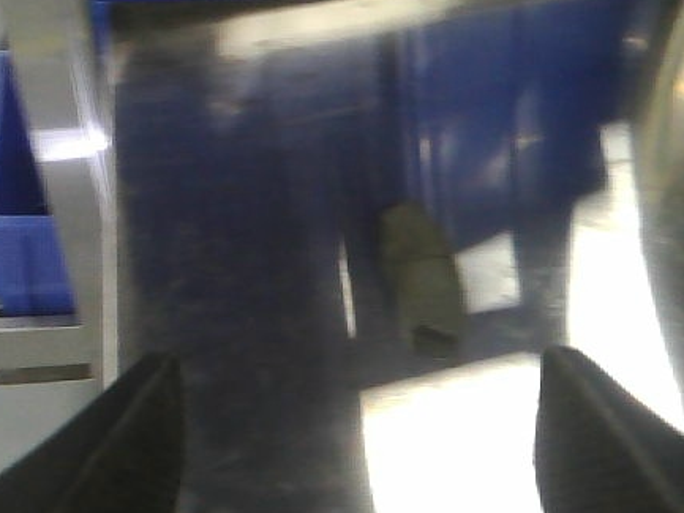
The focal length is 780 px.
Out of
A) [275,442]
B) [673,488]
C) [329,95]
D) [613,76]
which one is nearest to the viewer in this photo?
[673,488]

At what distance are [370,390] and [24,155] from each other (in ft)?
2.722

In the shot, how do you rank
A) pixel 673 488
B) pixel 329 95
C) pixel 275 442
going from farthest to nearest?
pixel 329 95 > pixel 275 442 > pixel 673 488

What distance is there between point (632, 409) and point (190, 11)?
1.912 ft

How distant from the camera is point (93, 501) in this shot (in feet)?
0.273

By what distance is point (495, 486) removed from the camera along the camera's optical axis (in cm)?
34.4

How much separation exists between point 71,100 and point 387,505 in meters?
0.472

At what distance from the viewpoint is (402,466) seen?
34.8 centimetres

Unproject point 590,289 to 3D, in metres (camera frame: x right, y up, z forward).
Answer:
(0.138, -0.018, 0.433)

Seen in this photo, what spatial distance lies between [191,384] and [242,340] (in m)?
0.034

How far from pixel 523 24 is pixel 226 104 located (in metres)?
0.279

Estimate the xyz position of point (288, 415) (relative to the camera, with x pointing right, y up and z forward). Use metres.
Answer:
(-0.024, -0.072, 0.362)

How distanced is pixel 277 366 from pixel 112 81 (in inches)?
10.61

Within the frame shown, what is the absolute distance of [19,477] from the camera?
0.084 meters

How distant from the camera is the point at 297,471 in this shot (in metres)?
0.343

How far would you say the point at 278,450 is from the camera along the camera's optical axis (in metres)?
0.350

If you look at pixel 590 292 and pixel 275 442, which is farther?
pixel 590 292

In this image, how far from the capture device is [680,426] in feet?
1.226

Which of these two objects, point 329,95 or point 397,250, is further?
point 329,95

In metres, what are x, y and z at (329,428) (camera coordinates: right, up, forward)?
(-0.006, -0.077, 0.359)

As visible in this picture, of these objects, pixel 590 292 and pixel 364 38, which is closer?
pixel 590 292

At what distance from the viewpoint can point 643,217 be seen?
480mm

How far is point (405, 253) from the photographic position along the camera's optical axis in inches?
16.94
